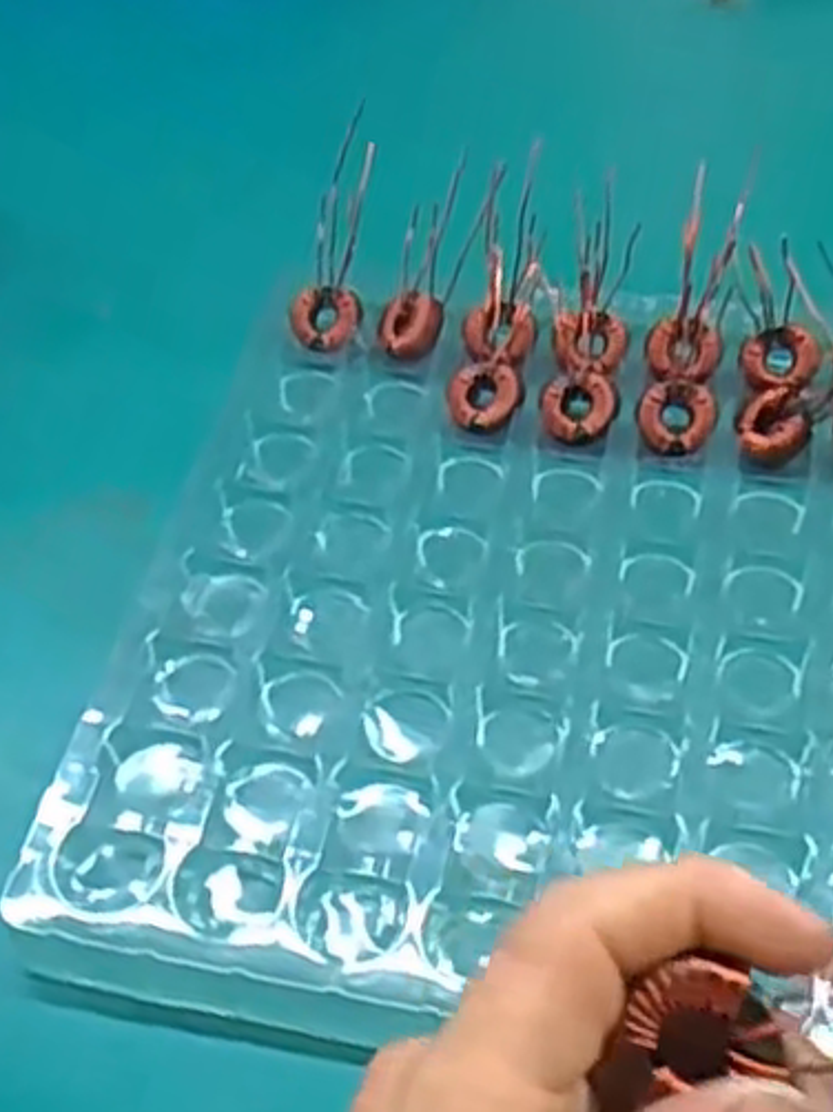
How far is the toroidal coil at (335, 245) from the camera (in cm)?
50.5
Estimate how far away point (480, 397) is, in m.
0.471
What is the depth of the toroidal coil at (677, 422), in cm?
46.0
